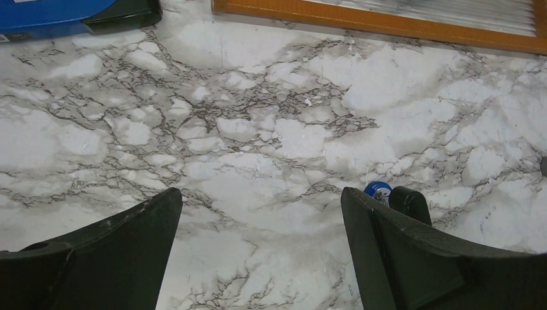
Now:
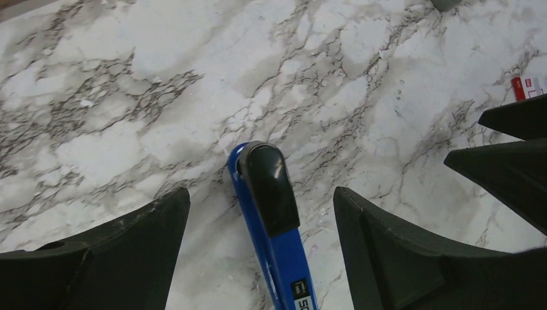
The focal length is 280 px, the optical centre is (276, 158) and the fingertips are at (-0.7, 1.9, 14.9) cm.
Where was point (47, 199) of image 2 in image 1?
[256, 146]
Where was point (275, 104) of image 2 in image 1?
[410, 172]
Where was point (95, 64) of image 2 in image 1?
[325, 81]
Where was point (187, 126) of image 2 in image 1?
[354, 153]
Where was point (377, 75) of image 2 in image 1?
[481, 193]
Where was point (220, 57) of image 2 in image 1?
[394, 122]
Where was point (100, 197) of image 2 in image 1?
[283, 164]
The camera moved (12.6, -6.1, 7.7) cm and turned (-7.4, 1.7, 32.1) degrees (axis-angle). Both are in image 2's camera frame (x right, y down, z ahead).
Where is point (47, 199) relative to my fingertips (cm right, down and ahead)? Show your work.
In image 1: (256, 146)
Lens distortion: small
Corrected for the turn = (256, 146) rotated by (7.4, -1.7, -32.1) degrees = (234, 126)
Disparity in x = 234 - 47 = 187 px
Pixels from centre = 234 - 276 = -42 px
Depth = (focal length * move right - pixels from centre * move ahead) / disparity = (280 * 12.6 - (-42) * 7.7) / 187 = (3528 - (-323.4)) / 187 = 3851.4 / 187 = 20.6 cm
Right of the camera ~ -17.1 cm
Down from the camera ~ 3.1 cm
From the fingertips = (right, down, depth) - fingertips = (-17.1, 3.1, 20.6) - (-0.7, 1.9, 14.9) = (-16.4, 1.2, 5.7) cm
Would the fingertips close on that exact spot? no
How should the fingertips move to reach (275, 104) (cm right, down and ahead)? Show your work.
In image 1: (410, 172)
Lens distortion: small
Corrected for the turn = (410, 172) rotated by (7.4, -1.7, -32.1) degrees = (380, 66)
Disparity in x = 380 - 275 = 105 px
Pixels from centre = 380 - 276 = 104 px
Depth = (focal length * move right - pixels from centre * move ahead) / disparity = (280 * 12.6 - 104 * 7.7) / 105 = (3528 - 800.8) / 105 = 2727.2 / 105 = 26.0 cm
Right of the camera = (x - centre x) * depth / focal length = (275 - 276) * 26.0 / 280 = -0.1 cm
Down from the camera = (y - centre y) * depth / focal length = (104 - 158) * 26.0 / 280 = -5.0 cm
From the fingertips = (right, down, depth) - fingertips = (-0.1, -5.0, 26.0) - (-0.7, 1.9, 14.9) = (0.6, -6.9, 11.1) cm
Would the fingertips close on that exact spot? no
